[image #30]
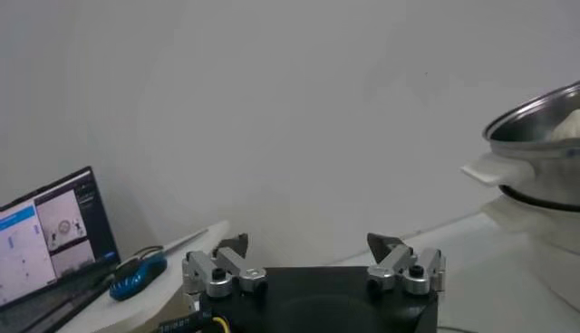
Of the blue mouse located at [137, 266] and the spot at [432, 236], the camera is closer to the blue mouse located at [137, 266].
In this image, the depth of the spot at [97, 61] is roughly 72.2 cm.
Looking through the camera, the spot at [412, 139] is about 64.4 cm away.
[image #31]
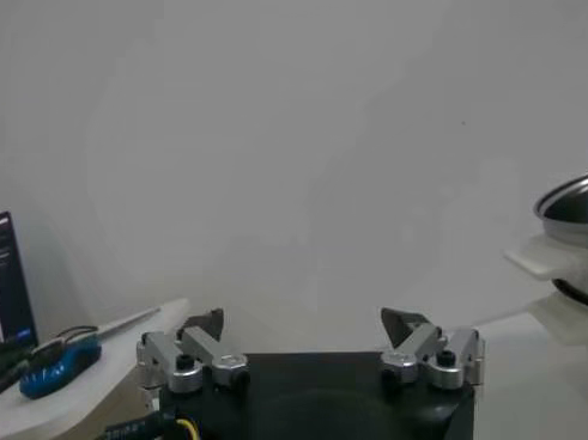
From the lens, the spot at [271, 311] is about 71.4 cm away.
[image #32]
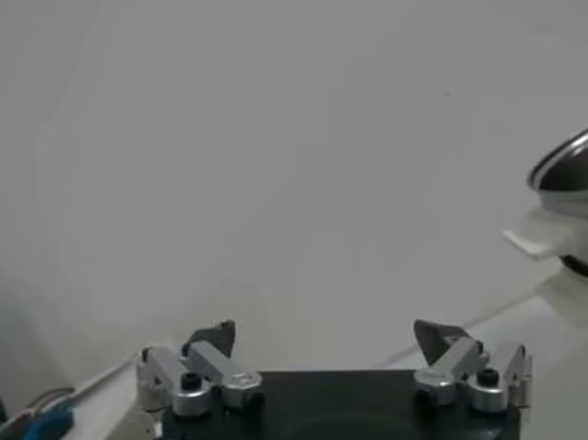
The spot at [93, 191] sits 71.0 cm from the camera.
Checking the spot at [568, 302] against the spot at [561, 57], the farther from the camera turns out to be the spot at [561, 57].
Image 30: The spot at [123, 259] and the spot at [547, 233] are 91.9 cm apart.
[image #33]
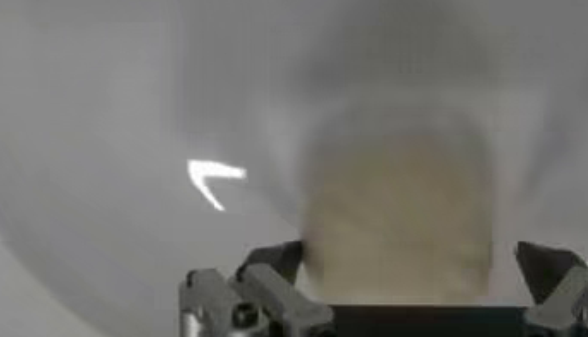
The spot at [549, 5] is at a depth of 22.7 cm.
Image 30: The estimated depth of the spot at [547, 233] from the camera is 31.7 cm.
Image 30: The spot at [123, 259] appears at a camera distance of 82.2 cm.
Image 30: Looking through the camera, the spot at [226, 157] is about 71.7 cm away.
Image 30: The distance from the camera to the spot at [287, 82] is 66.1 cm.
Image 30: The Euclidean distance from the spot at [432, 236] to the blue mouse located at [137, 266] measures 56.6 cm.
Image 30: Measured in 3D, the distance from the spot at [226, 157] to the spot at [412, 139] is 42.8 cm.
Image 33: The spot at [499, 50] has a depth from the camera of 23.3 cm.
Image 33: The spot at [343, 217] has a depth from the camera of 26.2 cm.
